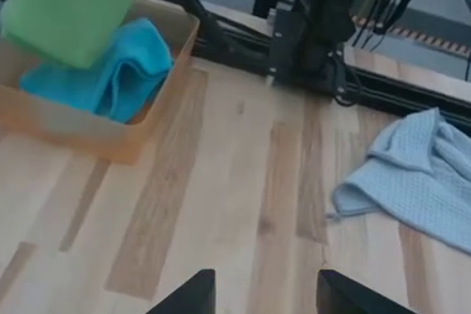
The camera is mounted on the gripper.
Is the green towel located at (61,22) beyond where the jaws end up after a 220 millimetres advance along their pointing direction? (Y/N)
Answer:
Y
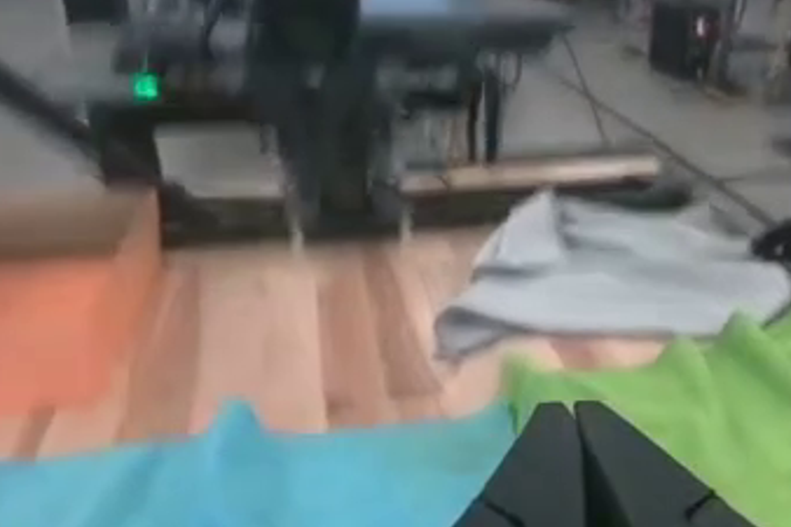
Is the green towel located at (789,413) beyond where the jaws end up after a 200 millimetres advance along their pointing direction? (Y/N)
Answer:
Y
